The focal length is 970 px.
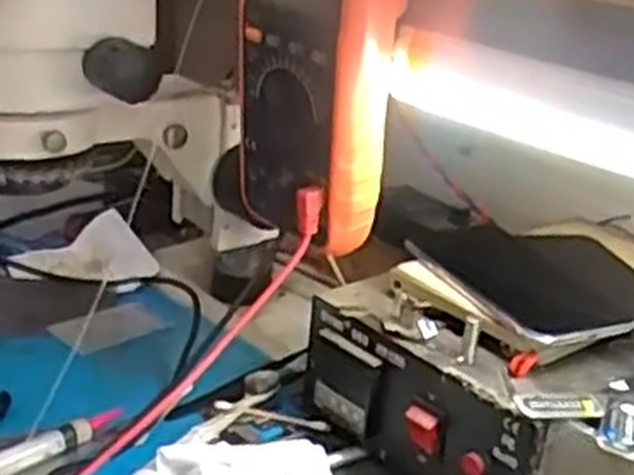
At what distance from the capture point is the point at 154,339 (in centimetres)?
65.9

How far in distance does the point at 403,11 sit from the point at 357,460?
255 mm

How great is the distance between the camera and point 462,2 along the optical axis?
452mm

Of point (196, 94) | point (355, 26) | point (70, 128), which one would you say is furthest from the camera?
point (196, 94)

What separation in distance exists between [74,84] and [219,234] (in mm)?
165

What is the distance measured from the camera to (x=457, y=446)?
50.0 centimetres

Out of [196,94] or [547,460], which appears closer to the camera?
[547,460]

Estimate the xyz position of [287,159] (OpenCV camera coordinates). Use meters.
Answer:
(-0.015, -0.040, 0.495)

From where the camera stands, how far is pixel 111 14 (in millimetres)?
520

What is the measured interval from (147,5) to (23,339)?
251 millimetres

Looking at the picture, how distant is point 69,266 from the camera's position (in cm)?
74.4

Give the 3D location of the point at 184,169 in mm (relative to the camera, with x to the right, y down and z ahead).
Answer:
(-82, -43, 606)

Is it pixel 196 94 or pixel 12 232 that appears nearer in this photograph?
pixel 196 94

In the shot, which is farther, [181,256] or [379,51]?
[181,256]

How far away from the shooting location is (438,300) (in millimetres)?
526

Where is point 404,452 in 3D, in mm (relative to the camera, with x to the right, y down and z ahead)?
(48, 117, 533)

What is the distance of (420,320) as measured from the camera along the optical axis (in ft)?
1.734

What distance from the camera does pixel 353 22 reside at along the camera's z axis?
0.444 meters

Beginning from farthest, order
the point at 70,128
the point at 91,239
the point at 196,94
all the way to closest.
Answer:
the point at 91,239
the point at 196,94
the point at 70,128

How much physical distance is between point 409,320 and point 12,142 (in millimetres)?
236

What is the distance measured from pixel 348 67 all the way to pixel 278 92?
61mm

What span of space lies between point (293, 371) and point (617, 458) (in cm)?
25.2

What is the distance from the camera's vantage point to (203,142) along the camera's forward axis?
0.611m
